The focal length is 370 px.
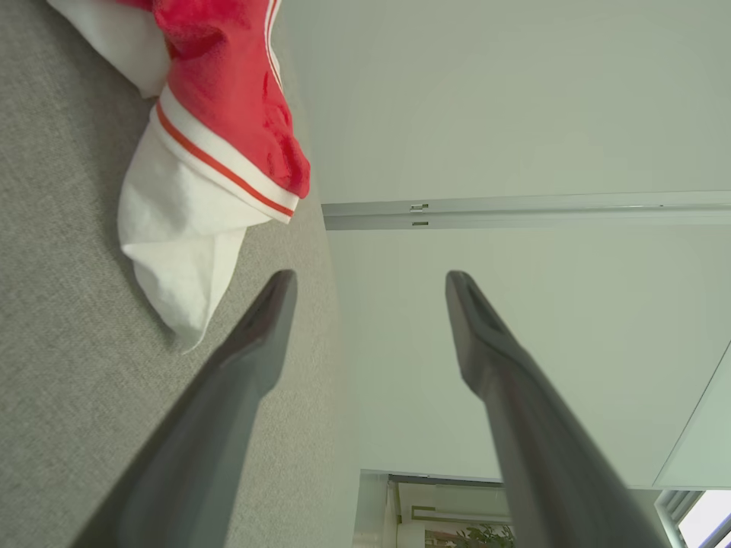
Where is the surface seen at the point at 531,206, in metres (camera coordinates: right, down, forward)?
(0.293, -0.119, 0.654)

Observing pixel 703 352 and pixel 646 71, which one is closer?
pixel 646 71

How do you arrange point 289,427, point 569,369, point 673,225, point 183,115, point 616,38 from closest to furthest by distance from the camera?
1. point 183,115
2. point 289,427
3. point 616,38
4. point 673,225
5. point 569,369

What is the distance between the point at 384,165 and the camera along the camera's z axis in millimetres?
670

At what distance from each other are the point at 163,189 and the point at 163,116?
0.087 ft

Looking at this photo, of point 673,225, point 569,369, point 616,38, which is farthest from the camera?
point 569,369

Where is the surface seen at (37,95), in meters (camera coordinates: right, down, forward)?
(-0.108, -0.059, 0.114)

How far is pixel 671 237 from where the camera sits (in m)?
0.637

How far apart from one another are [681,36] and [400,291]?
608 millimetres

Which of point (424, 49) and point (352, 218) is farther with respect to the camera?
point (352, 218)

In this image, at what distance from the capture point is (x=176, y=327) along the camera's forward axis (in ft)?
0.559

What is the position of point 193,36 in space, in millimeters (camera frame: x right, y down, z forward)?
(-57, -78, 117)

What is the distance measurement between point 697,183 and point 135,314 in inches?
30.02

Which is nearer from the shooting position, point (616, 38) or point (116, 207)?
point (116, 207)

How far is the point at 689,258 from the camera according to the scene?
65.0 cm

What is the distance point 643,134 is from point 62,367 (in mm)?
711

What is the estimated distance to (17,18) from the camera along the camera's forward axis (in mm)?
106

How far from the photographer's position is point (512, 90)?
1.791 feet

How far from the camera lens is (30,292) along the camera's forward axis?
11.7 cm

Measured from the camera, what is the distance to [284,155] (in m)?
0.180

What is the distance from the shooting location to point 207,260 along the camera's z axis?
0.170 metres

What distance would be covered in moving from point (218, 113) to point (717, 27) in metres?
0.648

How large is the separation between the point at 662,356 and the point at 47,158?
1.000 metres
